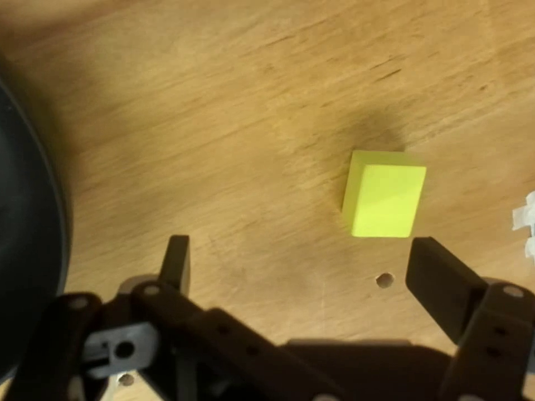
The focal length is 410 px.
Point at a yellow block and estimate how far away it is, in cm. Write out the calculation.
Position in the image: (387, 174)
Opposite edges: (375, 236), (391, 152)
Size in pixels = √((391 − 375)² + (236 − 152)²) = 86 px
Actual size ≈ 4.1 cm
Depth = focal length × actual size / size in pixels = 410 × 4.1 / 86 = 19.5 cm
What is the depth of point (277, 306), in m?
0.234
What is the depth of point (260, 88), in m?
0.189
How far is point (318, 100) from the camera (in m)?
0.193
